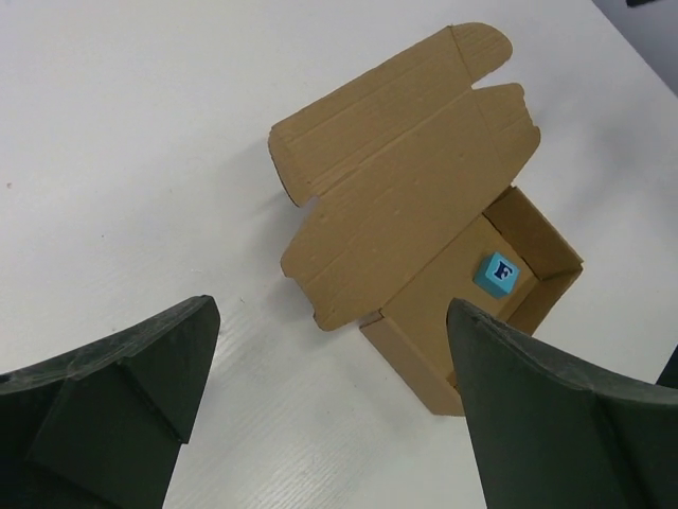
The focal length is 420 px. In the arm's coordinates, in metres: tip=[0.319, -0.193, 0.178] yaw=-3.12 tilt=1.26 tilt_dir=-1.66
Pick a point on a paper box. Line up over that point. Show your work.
Paper box: at (410, 156)
Where the gripper would land: (265, 357)
Offset right in the image ≈ 0.083 m
Offset up in the image ≈ 0.135 m
Image right, in the arm's axes = (cos(yaw), sin(yaw)) = (cos(-3.12), sin(-3.12)) = (-1.000, -0.022)
Image up, in the arm's axes = (-sin(yaw), cos(yaw)) = (0.022, -1.000)
Move = offset right · image right + offset up · image up = 0.083 · (-1.000, -0.022) + 0.135 · (0.022, -1.000) = (-0.080, -0.137) m
Target = tip + move = (0.319, -0.193) + (-0.080, -0.137) = (0.239, -0.330) m
Distance to move = √((-0.080)² + (-0.137)²) = 0.159 m
Lined up to begin with (within 0.02 m)? 0.159 ≥ 0.02, so no
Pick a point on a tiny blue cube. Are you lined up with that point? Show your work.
Tiny blue cube: at (498, 275)
Where the gripper would land: (265, 357)
Offset right in the image ≈ 0.196 m
Offset up in the image ≈ 0.077 m
Image right, in the arm's axes = (cos(yaw), sin(yaw)) = (cos(-3.12), sin(-3.12)) = (-1.000, -0.022)
Image up, in the arm's axes = (-sin(yaw), cos(yaw)) = (0.022, -1.000)
Move = offset right · image right + offset up · image up = 0.196 · (-1.000, -0.022) + 0.077 · (0.022, -1.000) = (-0.194, -0.081) m
Target = tip + move = (0.319, -0.193) + (-0.194, -0.081) = (0.125, -0.274) m
Distance to move = √((-0.194)² + (-0.081)²) = 0.210 m
Lined up (within 0.02 m)? 0.210 ≥ 0.02, so no
